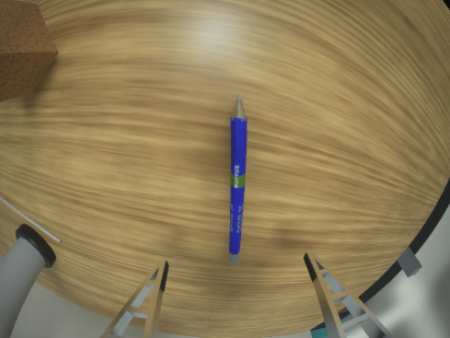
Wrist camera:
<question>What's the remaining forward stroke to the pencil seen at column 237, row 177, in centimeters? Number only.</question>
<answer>4.8</answer>
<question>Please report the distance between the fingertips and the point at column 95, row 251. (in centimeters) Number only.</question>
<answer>19.3</answer>
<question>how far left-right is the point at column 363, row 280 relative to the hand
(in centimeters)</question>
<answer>28.4 to the right</answer>
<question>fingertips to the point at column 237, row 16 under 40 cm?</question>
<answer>yes</answer>
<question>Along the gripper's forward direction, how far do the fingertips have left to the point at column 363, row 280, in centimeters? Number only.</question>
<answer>4.9</answer>
